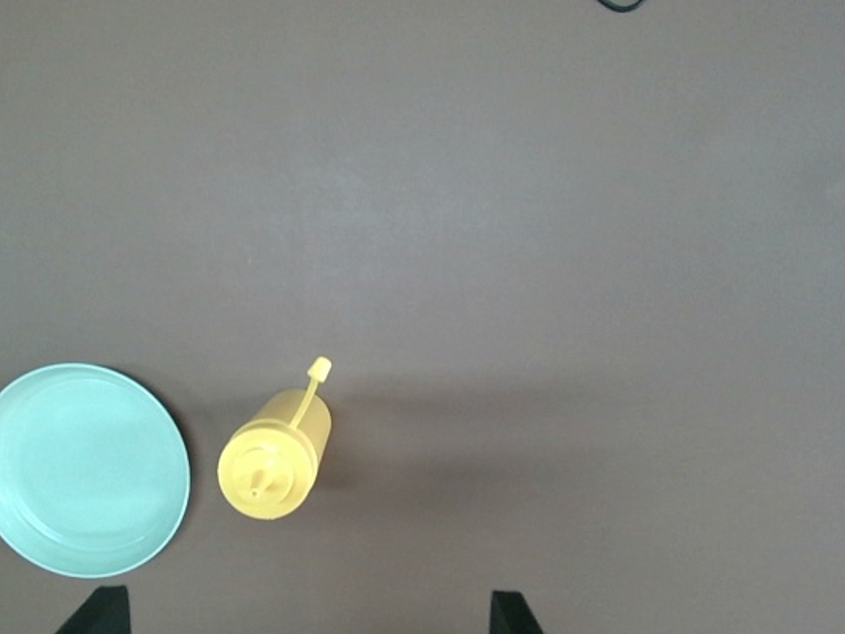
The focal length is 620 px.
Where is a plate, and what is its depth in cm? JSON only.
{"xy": [78, 452], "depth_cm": 56.1}
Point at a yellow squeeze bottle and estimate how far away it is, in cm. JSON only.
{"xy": [268, 463], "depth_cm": 38.7}
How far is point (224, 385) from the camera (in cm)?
55.5
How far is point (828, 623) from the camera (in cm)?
56.7
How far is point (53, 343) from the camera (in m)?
0.555
